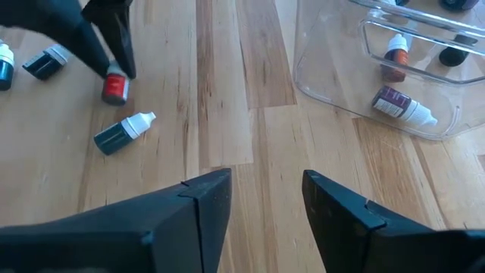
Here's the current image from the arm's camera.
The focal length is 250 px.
Query: Bucketing x into two bins where bin 0 is the left half, which does the red-labelled bottle at pixel (x=117, y=82) fall in, column 1 or column 0?
Result: column 0
Query: If only the right half of the picture were blacked out, would the white cap at pixel (x=139, y=121) be mostly blacked out too?
Result: no
